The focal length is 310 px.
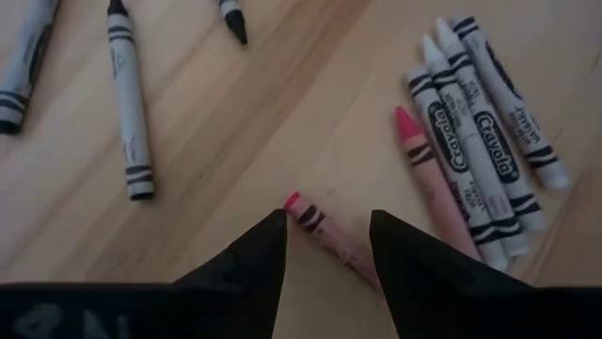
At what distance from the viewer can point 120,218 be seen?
0.359 feet

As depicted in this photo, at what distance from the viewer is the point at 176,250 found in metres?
0.11

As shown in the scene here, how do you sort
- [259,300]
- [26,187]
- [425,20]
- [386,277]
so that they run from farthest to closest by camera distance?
[425,20]
[26,187]
[386,277]
[259,300]

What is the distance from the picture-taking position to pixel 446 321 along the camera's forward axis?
62mm

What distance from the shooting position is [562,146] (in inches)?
4.80

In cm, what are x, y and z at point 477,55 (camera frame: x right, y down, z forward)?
(7.1, -4.8, 12.4)

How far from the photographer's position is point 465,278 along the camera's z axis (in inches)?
2.40

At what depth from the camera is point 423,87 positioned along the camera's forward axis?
0.390ft

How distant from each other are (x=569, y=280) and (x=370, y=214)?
2.99 inches

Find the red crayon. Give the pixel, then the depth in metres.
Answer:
[324, 231], 0.110 metres

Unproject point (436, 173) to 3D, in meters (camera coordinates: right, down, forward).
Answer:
(0.049, 0.001, 0.111)

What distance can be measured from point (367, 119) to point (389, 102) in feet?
0.04

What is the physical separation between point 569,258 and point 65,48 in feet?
0.70

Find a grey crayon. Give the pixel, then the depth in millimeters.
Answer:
[27, 58], 120 millimeters

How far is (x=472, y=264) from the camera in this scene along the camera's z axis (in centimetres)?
6.7

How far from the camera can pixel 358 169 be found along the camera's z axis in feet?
0.38

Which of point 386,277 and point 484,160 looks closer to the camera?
point 386,277

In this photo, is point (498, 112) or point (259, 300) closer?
point (259, 300)
